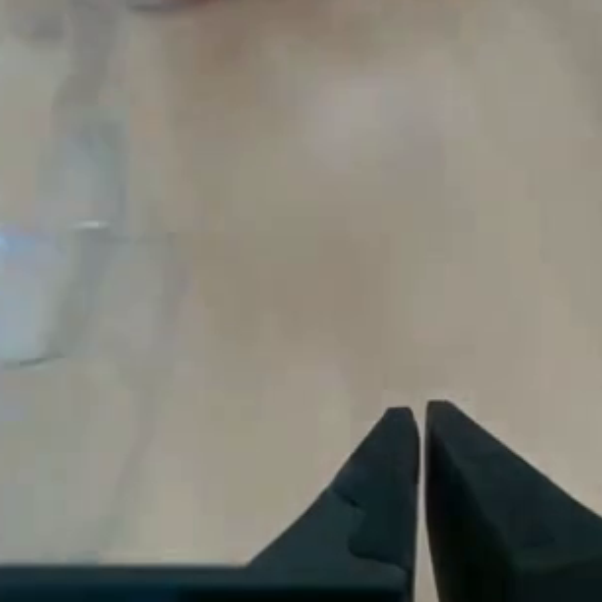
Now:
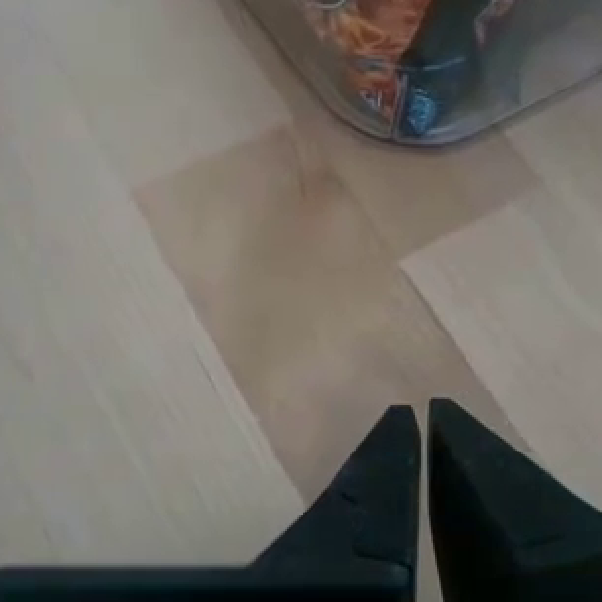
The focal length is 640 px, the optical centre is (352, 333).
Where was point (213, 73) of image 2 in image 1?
out of view
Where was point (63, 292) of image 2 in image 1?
[574, 452]
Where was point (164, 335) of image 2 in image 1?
out of view
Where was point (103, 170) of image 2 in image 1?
[599, 366]
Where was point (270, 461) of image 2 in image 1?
out of view
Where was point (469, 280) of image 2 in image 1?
out of view
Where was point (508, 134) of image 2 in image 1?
out of view
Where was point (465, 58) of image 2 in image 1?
out of view
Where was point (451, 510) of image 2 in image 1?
on the gripper
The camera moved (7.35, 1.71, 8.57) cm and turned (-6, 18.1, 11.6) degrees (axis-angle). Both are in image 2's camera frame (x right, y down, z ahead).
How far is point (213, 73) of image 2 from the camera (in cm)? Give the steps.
Match in image 1: out of view, so can't triangulate
Estimated depth ≈ 17.3 cm
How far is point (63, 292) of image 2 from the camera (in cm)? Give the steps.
Match in image 1: (574, 452)
Lens distortion: small
Without the rotation = (574, 452) rotated by (6, -18.1, -11.6) degrees = (375, 355)
Parallax in x = 375 - 63 = 312 px
Pixels from centre = 375 - 352 = 23 px
Depth = (focal length * move right - pixels from centre * move ahead) / parallax = (640 * 7.35 - 23 * 8.57) / 312 = (4704 - 197.11) / 312 = 4506.89 / 312 = 14.4 cm
